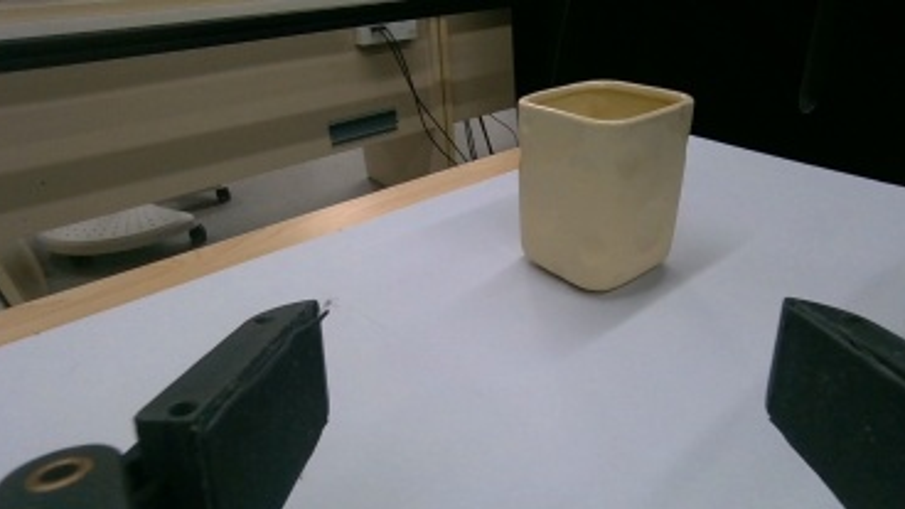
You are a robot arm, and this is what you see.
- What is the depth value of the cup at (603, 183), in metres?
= 0.288
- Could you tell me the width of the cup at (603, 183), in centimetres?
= 9.5
